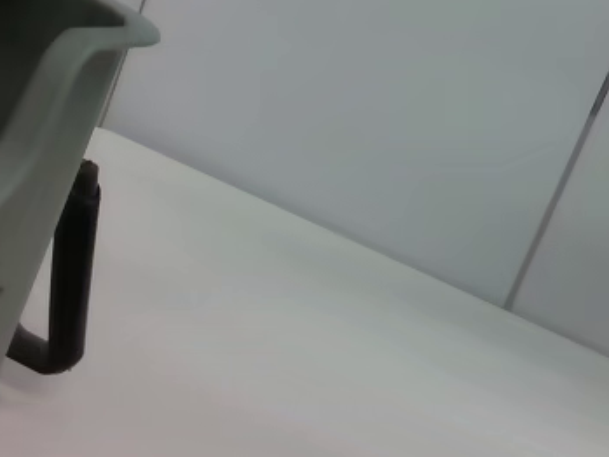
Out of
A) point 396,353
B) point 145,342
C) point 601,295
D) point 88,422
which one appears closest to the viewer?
point 88,422

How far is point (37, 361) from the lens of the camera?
0.470 m

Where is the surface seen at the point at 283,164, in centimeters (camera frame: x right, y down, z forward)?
(-1.8, -5.5, 91.9)

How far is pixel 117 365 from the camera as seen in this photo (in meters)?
0.542

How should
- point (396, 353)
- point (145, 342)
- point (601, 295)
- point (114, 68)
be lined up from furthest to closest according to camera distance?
point (601, 295)
point (396, 353)
point (145, 342)
point (114, 68)

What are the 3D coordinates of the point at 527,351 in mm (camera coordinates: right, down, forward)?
(168, 93, 800)

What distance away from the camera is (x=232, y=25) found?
91.0 cm

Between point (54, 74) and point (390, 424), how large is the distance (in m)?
0.389

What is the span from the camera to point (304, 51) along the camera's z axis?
35.27 inches

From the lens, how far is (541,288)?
0.874 meters

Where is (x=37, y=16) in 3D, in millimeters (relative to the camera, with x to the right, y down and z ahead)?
(-81, -65, 330)

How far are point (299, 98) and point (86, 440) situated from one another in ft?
1.599

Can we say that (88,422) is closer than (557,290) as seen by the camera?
Yes

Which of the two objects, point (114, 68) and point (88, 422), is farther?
point (88, 422)

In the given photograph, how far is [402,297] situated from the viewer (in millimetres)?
810

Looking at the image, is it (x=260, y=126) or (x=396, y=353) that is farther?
(x=260, y=126)

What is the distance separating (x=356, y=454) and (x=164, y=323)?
137 mm

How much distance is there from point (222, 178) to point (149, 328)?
0.358 meters

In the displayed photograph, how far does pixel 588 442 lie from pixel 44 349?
14.32 inches

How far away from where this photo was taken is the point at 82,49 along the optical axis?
0.252 meters

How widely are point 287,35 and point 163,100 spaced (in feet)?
0.420

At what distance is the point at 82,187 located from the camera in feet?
1.459

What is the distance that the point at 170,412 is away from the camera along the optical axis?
51.7 centimetres
